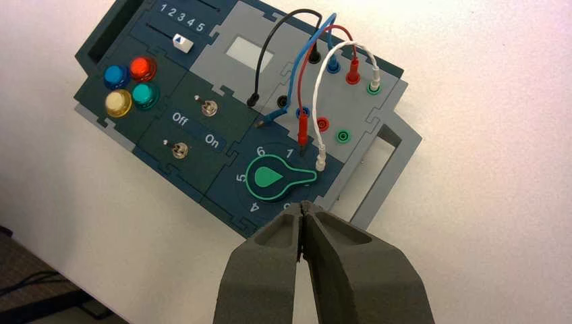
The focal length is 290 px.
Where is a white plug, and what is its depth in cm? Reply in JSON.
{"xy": [321, 162], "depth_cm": 24.2}
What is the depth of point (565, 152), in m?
0.315
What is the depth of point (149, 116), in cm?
31.3
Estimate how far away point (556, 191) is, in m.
0.309
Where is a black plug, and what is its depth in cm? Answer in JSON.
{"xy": [253, 99], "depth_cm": 27.2}
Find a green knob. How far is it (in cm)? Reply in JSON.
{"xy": [270, 177], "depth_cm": 25.6}
